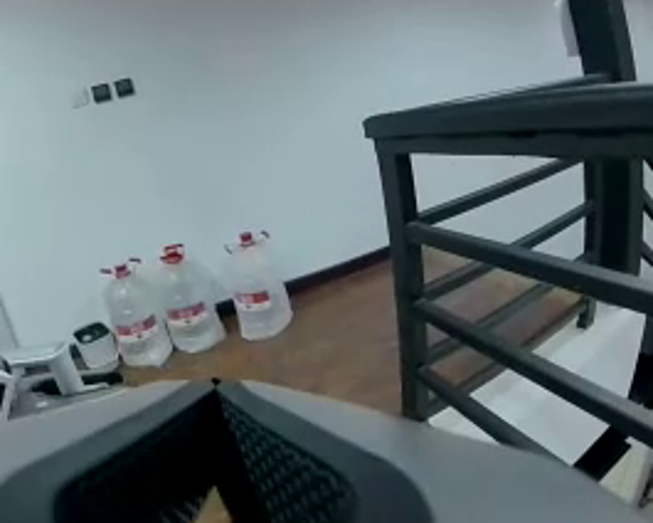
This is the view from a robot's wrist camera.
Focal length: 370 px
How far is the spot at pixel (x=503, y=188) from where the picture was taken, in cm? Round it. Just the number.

95

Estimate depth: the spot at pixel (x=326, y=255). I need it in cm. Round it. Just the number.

233

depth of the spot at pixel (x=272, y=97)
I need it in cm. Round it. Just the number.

190

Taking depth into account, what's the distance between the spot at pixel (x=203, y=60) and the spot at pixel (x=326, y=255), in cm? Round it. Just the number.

135

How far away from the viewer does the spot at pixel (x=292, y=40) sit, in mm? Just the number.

1855

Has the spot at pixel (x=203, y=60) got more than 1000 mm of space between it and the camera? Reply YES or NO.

YES

